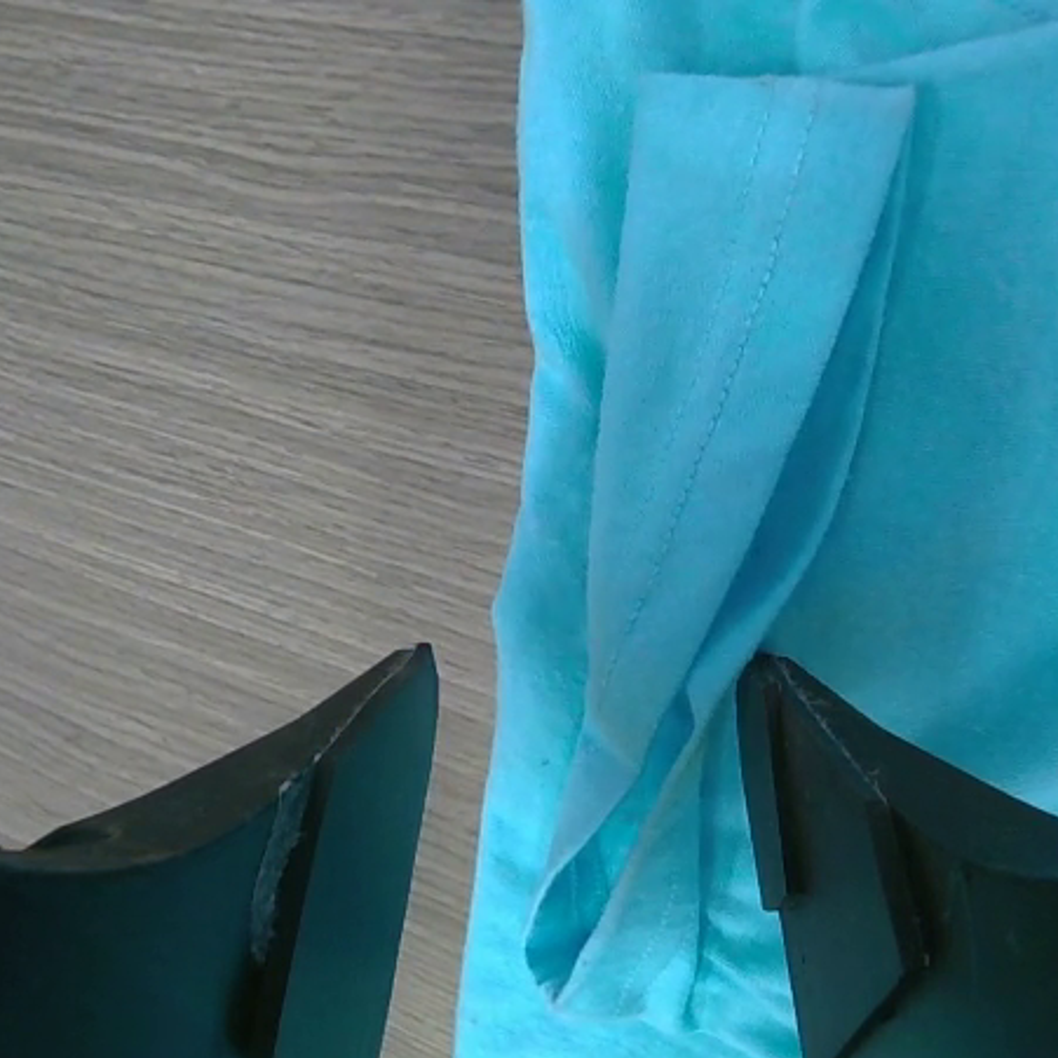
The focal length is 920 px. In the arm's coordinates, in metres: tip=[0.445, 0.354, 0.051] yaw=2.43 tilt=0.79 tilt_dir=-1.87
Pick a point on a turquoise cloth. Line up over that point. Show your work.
Turquoise cloth: at (941, 334)
Going straight down, the gripper lands at: (586, 672)
Error right in the picture ≈ 0.051 m
Error up in the picture ≈ 0.053 m
Picture right, in the arm's axes = (cos(yaw), sin(yaw)) = (cos(2.43), sin(2.43)) = (-0.757, 0.653)
Picture up, in the arm's axes = (-sin(yaw), cos(yaw)) = (-0.653, -0.757)
Move = error right × picture right + error up × picture up = 0.051 × (-0.757, 0.653) + 0.053 × (-0.653, -0.757) = (-0.073, -0.007) m
Goal = tip + move = (0.445, 0.354) + (-0.073, -0.007) = (0.372, 0.347) m
Length of the move = √((-0.073)² + (-0.007)²) = 0.073 m
Already lined up (within 0.02 m)? 0.073 ≥ 0.02, so no
